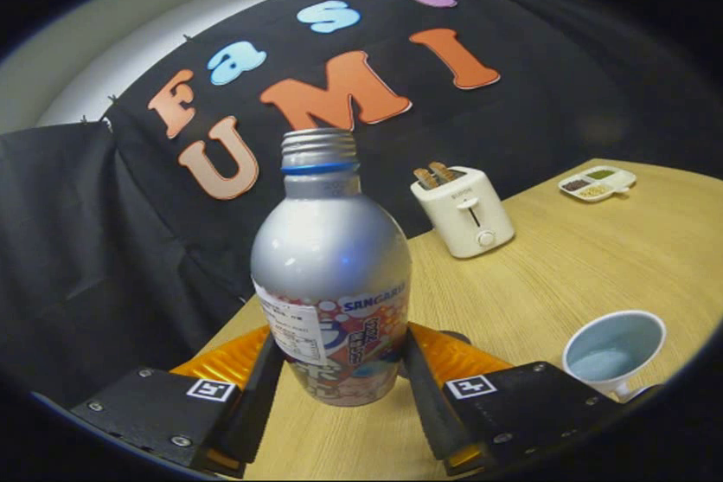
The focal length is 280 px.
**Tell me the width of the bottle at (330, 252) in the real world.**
Approximately 5.8 centimetres.

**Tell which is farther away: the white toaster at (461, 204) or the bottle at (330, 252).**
The more distant is the white toaster.

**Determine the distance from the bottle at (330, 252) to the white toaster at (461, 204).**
They're about 41.0 centimetres apart.

